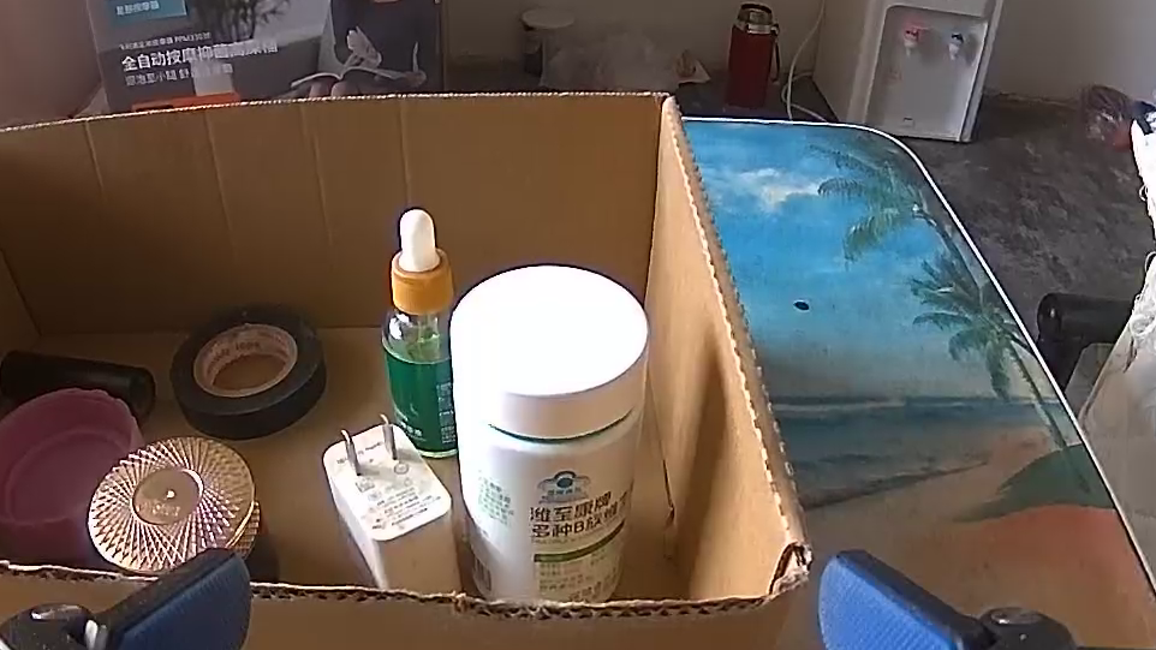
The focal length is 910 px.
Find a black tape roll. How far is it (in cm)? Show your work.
Location: (275, 355)
Endpoints: (175, 397), (321, 348)
Span in the image = sqrt((321 - 175)**2 + (397 - 348)**2) = 154 px
True span ~ 6.8 cm
Distance from the camera = focal length * true span / span in the image = 910 * 6.8 / 154 = 40.2 cm
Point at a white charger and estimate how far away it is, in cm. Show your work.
Location: (395, 512)
Endpoints: (347, 532), (449, 495)
Span in the image = sqrt((449 - 347)**2 + (532 - 495)**2) = 109 px
True span ~ 3.5 cm
Distance from the camera = focal length * true span / span in the image = 910 * 3.5 / 109 = 29.2 cm
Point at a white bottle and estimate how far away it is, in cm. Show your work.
Location: (549, 344)
Endpoints: (458, 433), (637, 433)
Span in the image = 637 - 458 = 179 px
True span ~ 5.0 cm
Distance from the camera = focal length * true span / span in the image = 910 * 5.0 / 179 = 25.4 cm
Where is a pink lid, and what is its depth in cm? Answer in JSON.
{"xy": [54, 446], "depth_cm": 33.8}
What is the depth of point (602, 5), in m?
1.68
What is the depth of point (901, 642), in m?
0.09
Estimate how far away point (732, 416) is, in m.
0.23
